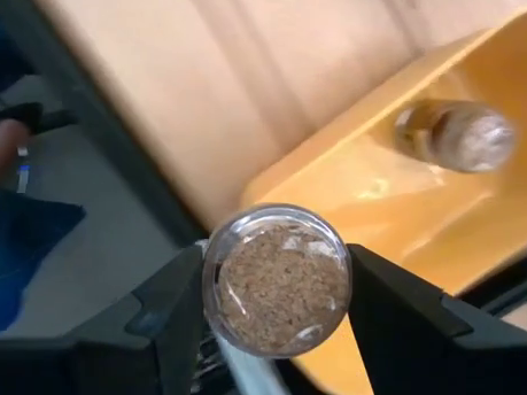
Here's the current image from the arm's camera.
the cork lid near (277, 260) span across: 36 mm
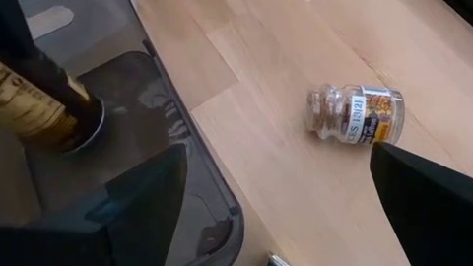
the small jar near (355, 112) span across: 39 mm
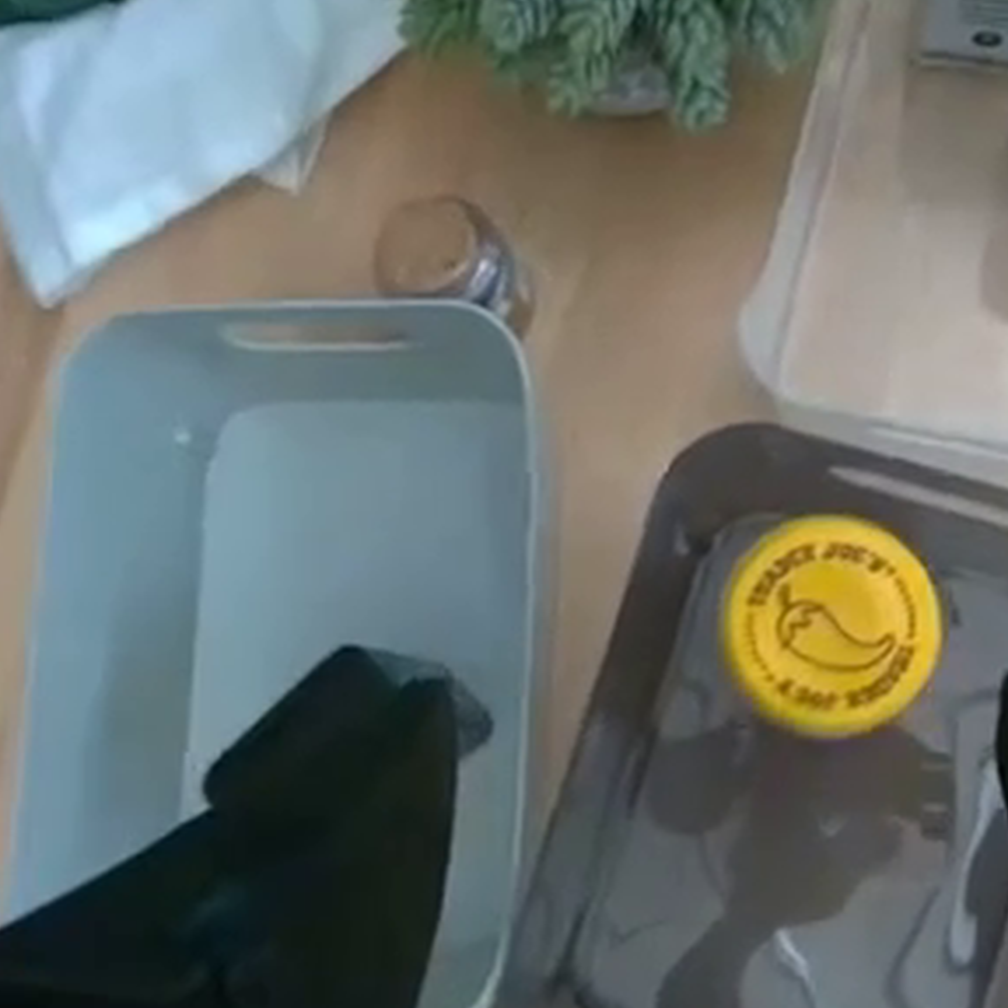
the yellow-capped jar near (834, 628) span across: 48 mm
